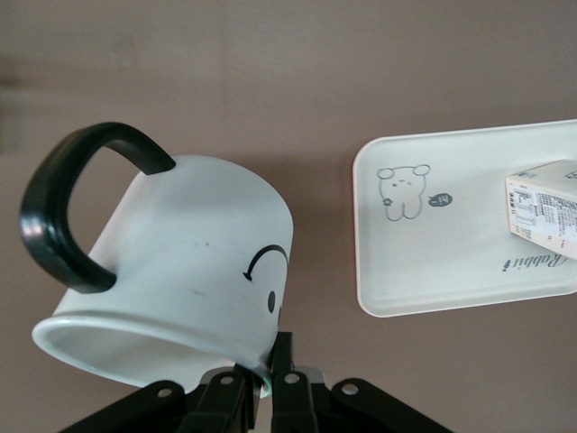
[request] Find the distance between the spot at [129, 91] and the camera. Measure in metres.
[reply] About 0.341 metres from the camera.
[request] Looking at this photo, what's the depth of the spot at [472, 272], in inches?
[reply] The camera is 16.9 inches from the spot at [472, 272].
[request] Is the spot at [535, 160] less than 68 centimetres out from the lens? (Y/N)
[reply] Y
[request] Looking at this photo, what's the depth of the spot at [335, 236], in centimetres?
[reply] Roughly 40.2 centimetres.
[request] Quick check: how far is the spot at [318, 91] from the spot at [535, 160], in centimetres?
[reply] Looks like 25.7 centimetres.
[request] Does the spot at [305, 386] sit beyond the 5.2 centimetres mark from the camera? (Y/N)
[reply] Y
